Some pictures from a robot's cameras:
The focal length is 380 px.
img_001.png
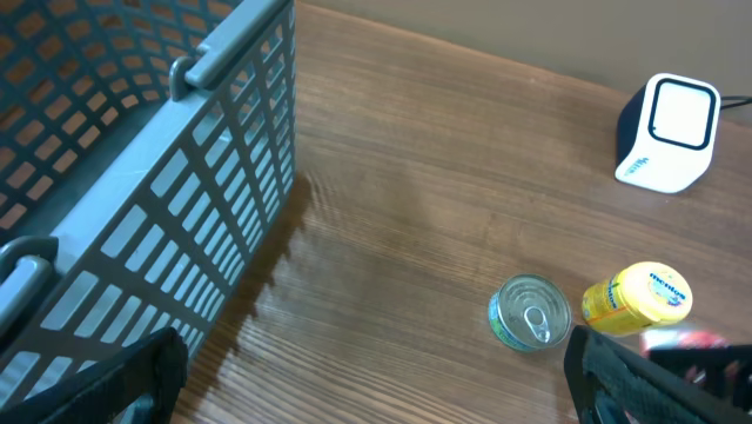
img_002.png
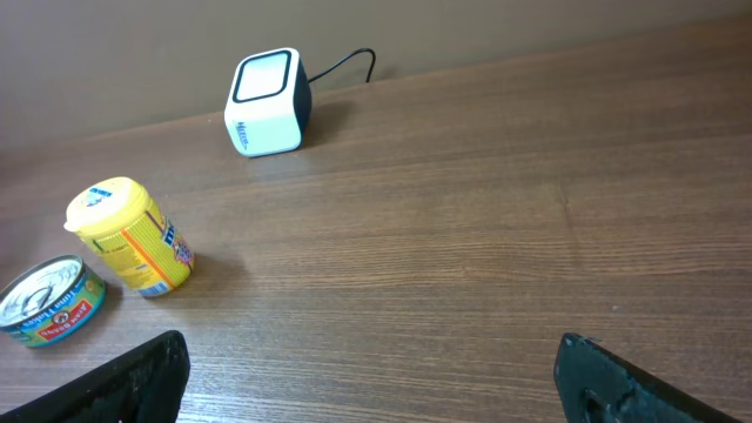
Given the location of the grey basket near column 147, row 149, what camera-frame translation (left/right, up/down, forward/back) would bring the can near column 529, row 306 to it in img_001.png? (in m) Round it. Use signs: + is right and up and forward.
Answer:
(-0.25, 0.12, -0.23)
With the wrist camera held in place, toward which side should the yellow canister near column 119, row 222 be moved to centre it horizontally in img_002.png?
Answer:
right
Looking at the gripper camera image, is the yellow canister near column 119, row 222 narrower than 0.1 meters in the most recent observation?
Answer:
Yes.
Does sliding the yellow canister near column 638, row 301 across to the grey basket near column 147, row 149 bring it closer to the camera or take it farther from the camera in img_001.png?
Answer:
closer
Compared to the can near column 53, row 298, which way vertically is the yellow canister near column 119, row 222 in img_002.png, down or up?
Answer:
up
